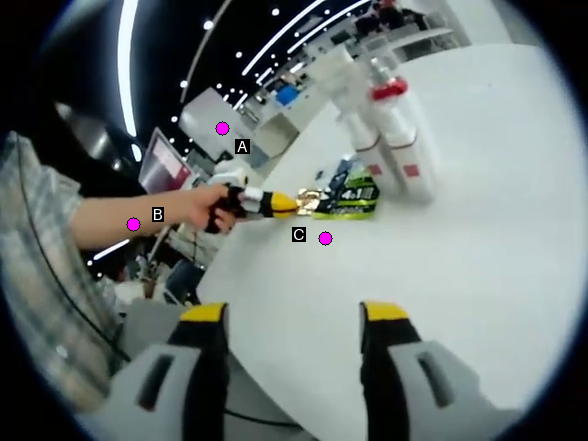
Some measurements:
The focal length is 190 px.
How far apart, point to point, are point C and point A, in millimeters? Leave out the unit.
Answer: 4456
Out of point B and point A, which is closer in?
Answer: point B
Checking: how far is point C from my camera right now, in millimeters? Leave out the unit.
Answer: 266
